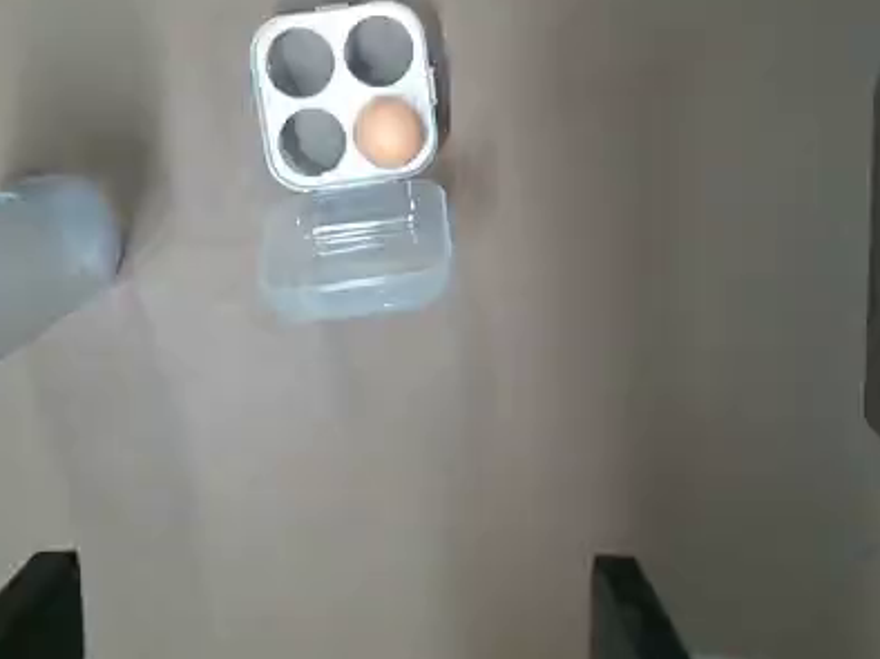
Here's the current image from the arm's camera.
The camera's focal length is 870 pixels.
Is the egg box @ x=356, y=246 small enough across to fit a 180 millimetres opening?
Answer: yes
